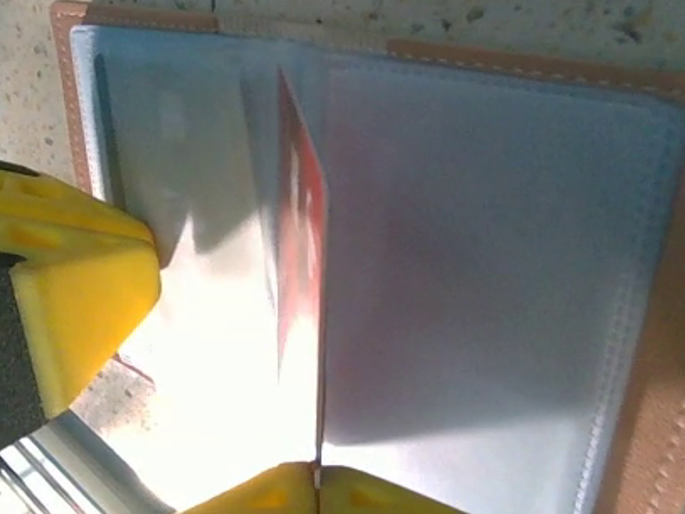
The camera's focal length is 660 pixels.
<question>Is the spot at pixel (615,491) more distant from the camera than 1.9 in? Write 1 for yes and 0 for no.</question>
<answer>1</answer>
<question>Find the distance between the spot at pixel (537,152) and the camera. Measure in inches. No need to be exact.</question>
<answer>Looks like 4 in.</answer>
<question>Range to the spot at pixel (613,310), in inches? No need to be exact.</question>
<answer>It's roughly 4 in from the lens.</answer>
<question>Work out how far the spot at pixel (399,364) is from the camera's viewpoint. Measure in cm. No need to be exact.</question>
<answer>13 cm, roughly.</answer>
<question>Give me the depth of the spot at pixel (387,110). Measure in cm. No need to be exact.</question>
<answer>Estimated at 12 cm.</answer>
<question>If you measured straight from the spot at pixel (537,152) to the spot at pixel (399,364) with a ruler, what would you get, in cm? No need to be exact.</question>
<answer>roughly 5 cm</answer>
